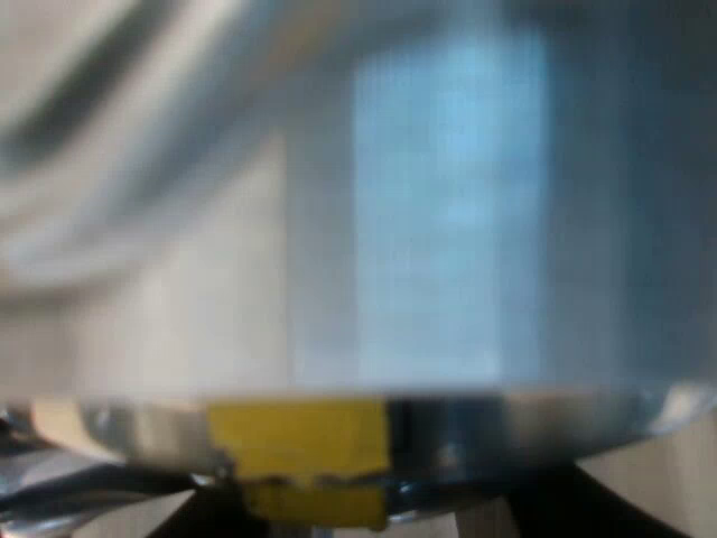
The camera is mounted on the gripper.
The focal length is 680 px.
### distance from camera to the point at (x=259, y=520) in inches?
It's about 2.9in away.

